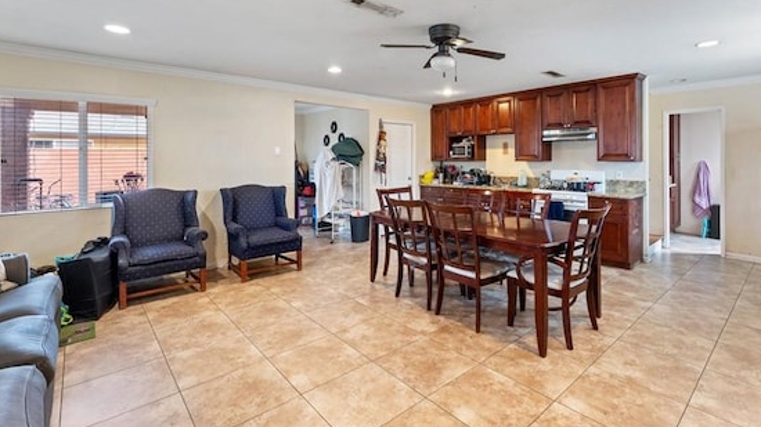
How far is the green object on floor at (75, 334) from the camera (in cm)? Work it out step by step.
Opposite edges: (59, 337), (95, 327)
True size ≈ 28.2 cm
Size in pixels = √((95 - 59)² + (337 - 327)²) = 37 px
Focal length ≈ 380 px
Depth = focal length · true size / size in pixels = 380 · 28.2 / 37 = 289.6 cm
